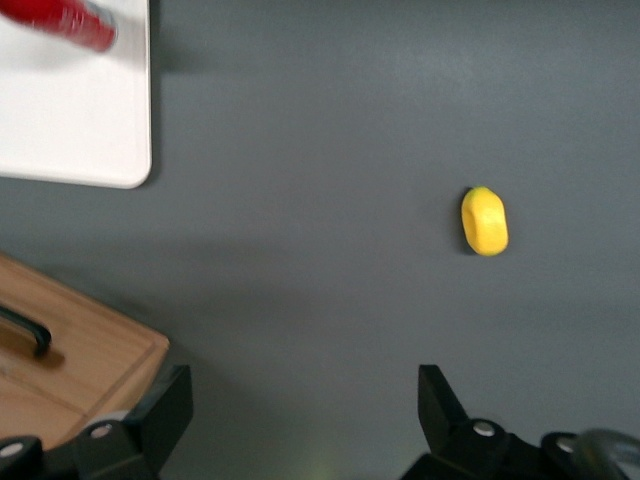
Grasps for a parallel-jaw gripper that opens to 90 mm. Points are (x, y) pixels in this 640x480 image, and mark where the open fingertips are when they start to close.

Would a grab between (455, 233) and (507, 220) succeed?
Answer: Yes

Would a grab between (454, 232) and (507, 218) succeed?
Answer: Yes

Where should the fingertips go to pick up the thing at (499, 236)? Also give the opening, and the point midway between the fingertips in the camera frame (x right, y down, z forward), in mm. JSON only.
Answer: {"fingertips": [[450, 240], [514, 204]], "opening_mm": 87, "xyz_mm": [194, -22, 473]}

